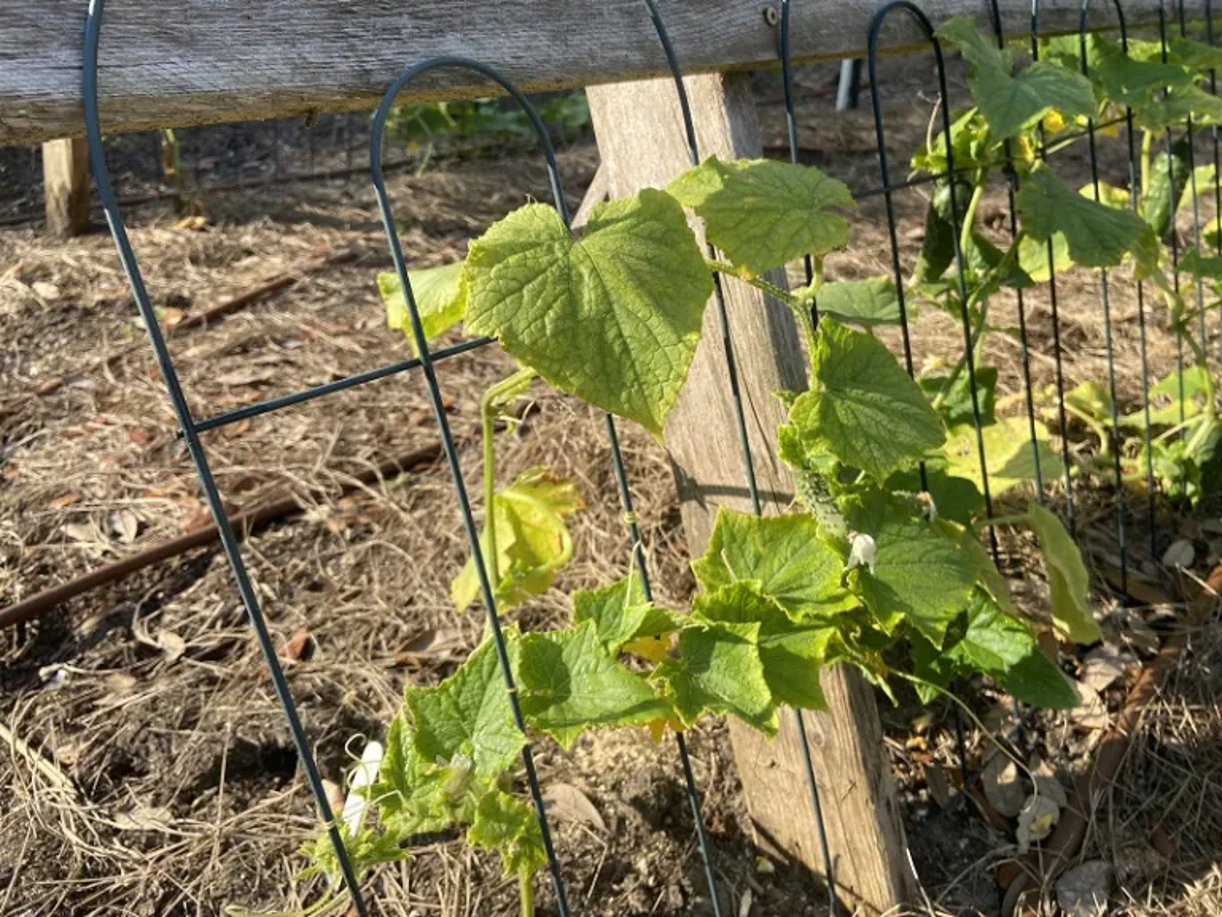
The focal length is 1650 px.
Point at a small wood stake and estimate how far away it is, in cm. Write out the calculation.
Pixel: (721, 483)
Endpoints: (657, 81), (861, 909)
Size in pixels = √((861 − 657)² + (909 − 81)²) = 853 px
Real size ≈ 57.1 cm
Distance from the camera = focal length × real size / size in pixels = 1650 × 57.1 / 853 = 110.5 cm
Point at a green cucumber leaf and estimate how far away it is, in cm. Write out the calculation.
Pixel: (597, 301)
Endpoints: (470, 253), (696, 339)
Size in pixels = √((696 − 470)² + (339 − 253)²) = 242 px
Real size ≈ 12.3 cm
Distance from the camera = focal length × real size / size in pixels = 1650 × 12.3 / 242 = 83.9 cm
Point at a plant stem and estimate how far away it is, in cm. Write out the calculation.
Pixel: (489, 430)
Endpoints: (494, 591), (502, 379)
Size in pixels = √((502 − 494)² + (591 − 379)²) = 212 px
Real size ≈ 13.5 cm
Distance from the camera = focal length × real size / size in pixels = 1650 × 13.5 / 212 = 105.1 cm
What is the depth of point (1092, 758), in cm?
125.4
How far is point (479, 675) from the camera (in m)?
0.94
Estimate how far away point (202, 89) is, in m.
0.82
